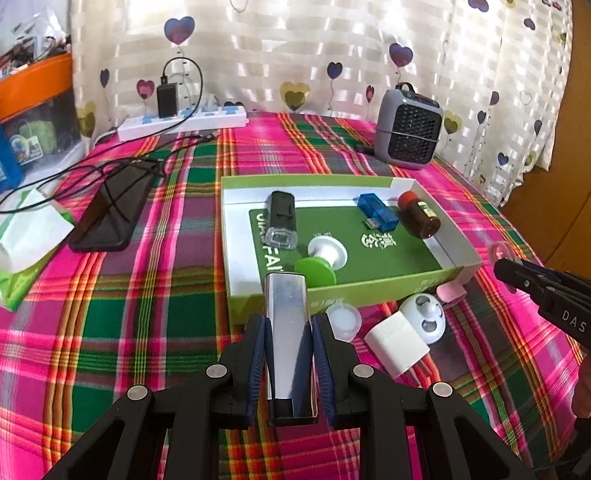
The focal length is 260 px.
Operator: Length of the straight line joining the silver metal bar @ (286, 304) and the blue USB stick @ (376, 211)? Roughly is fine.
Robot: 19 cm.
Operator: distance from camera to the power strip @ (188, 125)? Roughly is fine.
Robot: 42 cm.
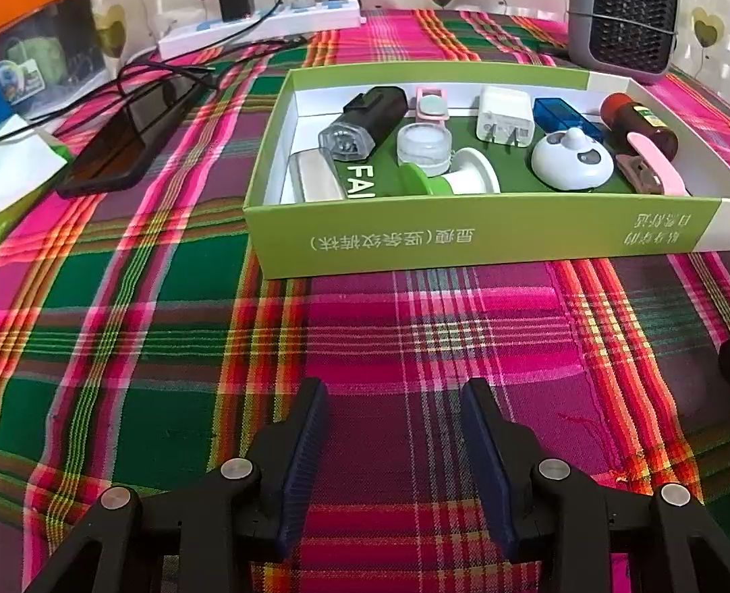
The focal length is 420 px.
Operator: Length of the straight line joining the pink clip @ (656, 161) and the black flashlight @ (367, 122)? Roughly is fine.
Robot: 15 cm.
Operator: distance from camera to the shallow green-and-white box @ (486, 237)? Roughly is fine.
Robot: 15 cm.
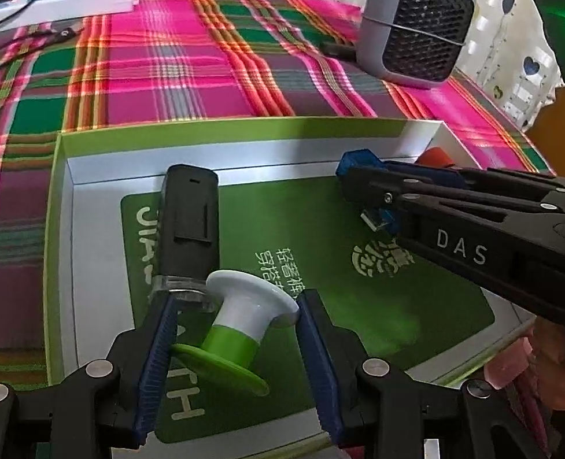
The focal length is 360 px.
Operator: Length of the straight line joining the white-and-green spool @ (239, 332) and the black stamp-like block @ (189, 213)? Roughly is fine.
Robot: 6 cm.
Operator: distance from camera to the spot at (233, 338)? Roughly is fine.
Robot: 10 cm.
